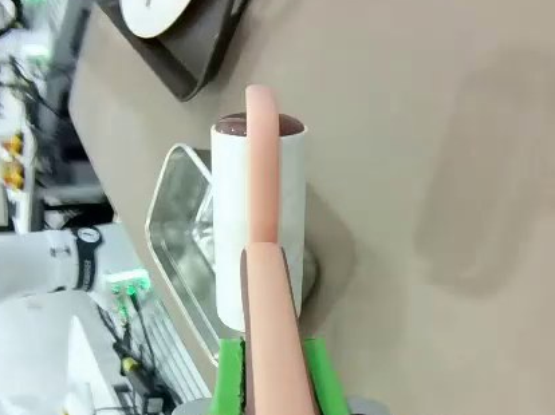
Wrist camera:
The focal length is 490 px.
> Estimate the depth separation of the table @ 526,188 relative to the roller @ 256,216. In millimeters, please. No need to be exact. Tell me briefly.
Just about 71 mm.
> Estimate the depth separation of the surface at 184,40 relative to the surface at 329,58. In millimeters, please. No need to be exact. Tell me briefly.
Just about 153 mm.
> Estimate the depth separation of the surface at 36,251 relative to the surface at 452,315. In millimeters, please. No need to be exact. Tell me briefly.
Just about 498 mm.
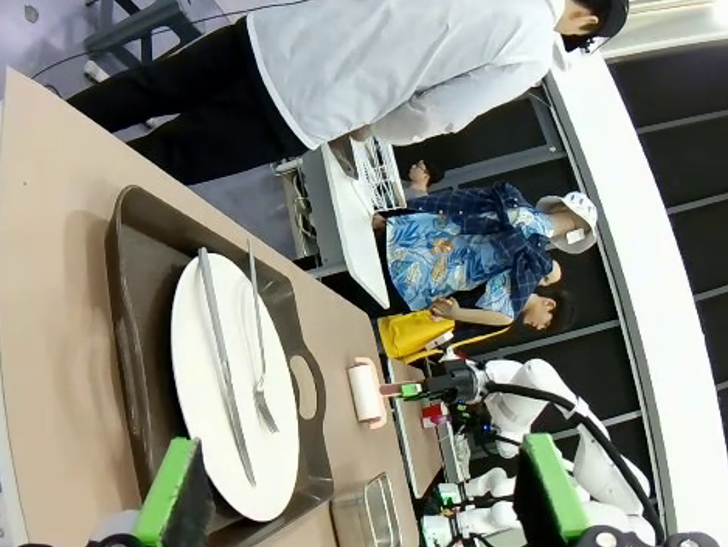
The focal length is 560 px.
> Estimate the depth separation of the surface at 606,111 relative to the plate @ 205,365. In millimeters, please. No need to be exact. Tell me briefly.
Just about 4031 mm.
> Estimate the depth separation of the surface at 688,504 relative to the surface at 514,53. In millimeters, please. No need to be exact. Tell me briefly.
Just about 2759 mm.
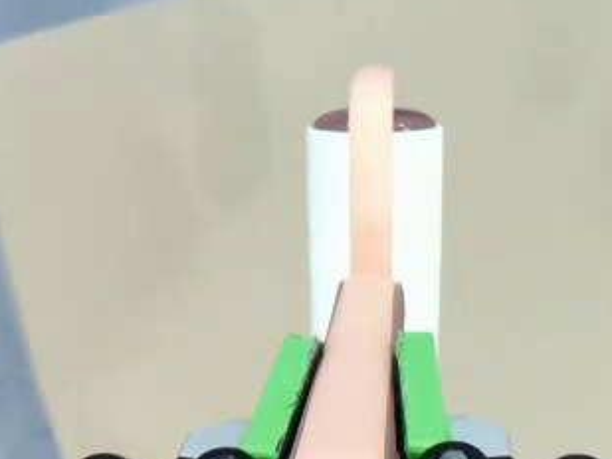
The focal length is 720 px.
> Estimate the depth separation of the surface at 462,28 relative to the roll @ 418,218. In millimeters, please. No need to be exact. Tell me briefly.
Just about 337 mm.
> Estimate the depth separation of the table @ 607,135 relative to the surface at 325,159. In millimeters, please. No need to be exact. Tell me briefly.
Just about 343 mm.
